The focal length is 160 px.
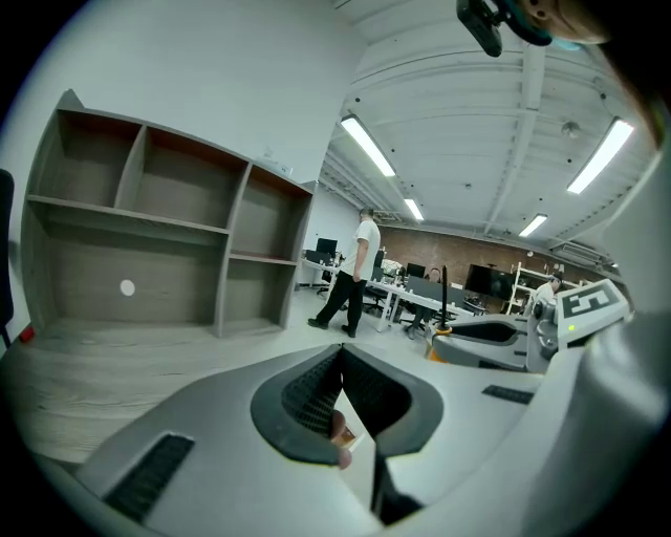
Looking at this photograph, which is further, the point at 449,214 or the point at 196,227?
the point at 449,214

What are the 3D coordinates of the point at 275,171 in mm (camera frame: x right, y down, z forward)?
(-191, -300, 439)

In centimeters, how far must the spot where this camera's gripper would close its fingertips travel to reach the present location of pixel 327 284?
408.3

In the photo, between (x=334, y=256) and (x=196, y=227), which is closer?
(x=196, y=227)

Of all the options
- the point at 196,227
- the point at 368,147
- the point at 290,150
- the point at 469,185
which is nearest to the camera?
the point at 196,227

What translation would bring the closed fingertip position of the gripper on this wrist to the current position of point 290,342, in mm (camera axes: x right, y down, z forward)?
(-171, 222, 420)

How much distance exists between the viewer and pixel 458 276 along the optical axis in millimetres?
3785

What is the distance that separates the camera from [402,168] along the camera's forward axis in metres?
2.467

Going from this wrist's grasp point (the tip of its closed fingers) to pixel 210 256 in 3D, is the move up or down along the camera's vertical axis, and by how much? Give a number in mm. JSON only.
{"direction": "up", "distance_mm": 88}

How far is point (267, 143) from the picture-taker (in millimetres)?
483

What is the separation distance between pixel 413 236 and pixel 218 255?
4.998 metres

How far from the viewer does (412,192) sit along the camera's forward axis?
317.4 centimetres

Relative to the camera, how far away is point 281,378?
6.4 centimetres

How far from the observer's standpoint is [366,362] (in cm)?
8.0

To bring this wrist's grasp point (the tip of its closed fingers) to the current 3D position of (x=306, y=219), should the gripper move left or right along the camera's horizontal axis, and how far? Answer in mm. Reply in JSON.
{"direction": "left", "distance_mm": 120}

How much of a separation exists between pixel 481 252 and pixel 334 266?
158.73 inches

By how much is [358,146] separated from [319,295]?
3.089 m

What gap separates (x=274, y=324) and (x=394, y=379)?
66.2cm

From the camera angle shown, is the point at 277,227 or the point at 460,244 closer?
the point at 277,227

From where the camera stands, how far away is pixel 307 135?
59.1cm

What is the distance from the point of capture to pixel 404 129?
159.1cm

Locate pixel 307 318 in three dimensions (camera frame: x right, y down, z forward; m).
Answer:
(-0.427, 0.786, 2.310)

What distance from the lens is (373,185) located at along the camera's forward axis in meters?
3.346

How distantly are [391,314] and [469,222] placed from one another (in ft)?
11.178

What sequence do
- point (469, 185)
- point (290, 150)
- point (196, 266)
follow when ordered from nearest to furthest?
1. point (196, 266)
2. point (290, 150)
3. point (469, 185)

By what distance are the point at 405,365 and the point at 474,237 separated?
5143 millimetres

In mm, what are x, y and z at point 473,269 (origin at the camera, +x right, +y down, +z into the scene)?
(3605, 70, 3405)
